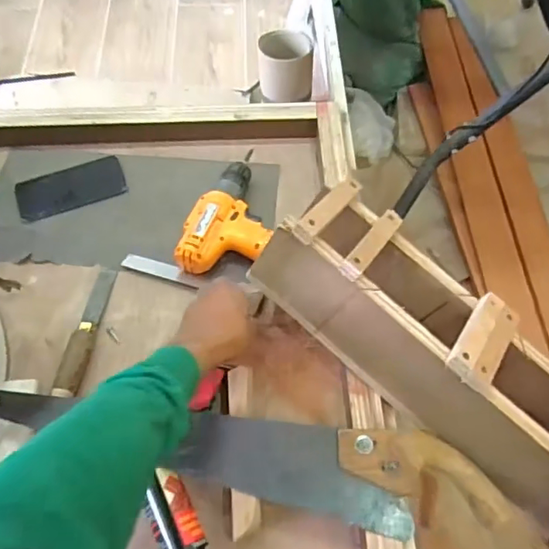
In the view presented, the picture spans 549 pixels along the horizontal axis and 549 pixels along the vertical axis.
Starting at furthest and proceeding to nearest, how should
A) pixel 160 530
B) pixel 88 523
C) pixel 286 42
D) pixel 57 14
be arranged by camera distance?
pixel 57 14, pixel 286 42, pixel 160 530, pixel 88 523

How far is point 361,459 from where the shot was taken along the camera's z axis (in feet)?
1.841

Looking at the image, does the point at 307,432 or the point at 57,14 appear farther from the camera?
the point at 57,14

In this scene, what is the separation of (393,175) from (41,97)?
2.669 ft

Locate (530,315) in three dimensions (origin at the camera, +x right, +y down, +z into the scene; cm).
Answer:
(49.2, 7.8, 102.6)

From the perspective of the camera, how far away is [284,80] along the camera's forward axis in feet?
3.707

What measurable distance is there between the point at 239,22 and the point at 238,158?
0.868 m

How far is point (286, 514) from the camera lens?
581 mm

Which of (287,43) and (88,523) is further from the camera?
(287,43)

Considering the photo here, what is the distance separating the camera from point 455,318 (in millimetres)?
579

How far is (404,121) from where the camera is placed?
128.7 cm

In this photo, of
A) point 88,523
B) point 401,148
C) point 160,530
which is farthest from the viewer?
point 401,148

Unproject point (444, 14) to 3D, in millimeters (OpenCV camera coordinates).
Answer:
(412, -631, 1296)

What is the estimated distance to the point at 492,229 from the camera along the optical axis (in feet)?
3.619

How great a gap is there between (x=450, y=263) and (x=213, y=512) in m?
0.749

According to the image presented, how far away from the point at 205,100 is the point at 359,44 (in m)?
0.405

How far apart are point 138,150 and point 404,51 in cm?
77.9

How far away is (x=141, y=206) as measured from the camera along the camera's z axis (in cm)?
80.2

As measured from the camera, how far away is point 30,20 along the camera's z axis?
148.9 cm

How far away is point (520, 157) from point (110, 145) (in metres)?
0.816

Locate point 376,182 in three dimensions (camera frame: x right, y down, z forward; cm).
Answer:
(23.2, -20.9, 121.0)

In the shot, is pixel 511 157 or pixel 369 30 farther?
pixel 369 30

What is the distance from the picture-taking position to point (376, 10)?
124.0 centimetres
